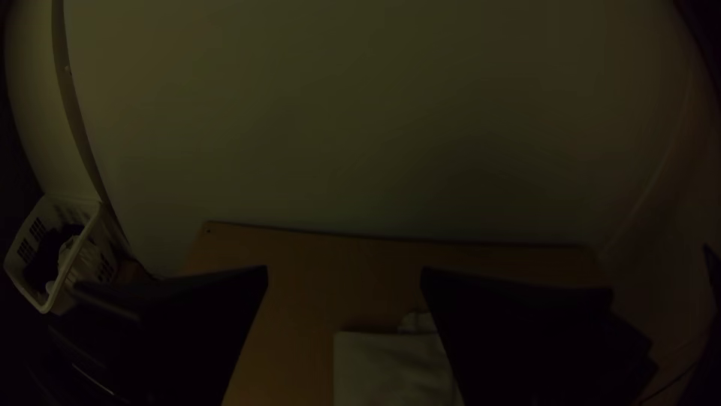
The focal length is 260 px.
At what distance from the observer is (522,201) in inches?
20.21

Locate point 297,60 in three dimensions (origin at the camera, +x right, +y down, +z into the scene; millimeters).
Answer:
(-69, -214, 335)

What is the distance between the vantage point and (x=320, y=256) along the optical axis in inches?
20.65

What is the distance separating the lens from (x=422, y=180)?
0.48 m

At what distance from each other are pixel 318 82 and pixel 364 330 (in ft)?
1.35

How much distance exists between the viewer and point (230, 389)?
0.30 meters

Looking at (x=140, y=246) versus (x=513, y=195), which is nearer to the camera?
(x=513, y=195)

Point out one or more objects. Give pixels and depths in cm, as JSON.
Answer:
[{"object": "t-shirt", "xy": [391, 369], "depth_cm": 35.2}]

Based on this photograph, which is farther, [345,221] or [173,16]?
[345,221]

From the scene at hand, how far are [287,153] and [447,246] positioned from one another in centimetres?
41.4

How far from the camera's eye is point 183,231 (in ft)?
1.91

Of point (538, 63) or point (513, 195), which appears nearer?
point (538, 63)

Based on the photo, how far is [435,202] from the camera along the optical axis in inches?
20.30

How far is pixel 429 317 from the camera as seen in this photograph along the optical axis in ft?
1.40

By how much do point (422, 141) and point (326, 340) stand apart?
1.231ft

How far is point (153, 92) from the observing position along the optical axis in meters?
0.34

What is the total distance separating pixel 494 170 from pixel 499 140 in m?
0.07

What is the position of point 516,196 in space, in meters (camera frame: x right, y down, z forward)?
(0.395, -0.022, 0.503)
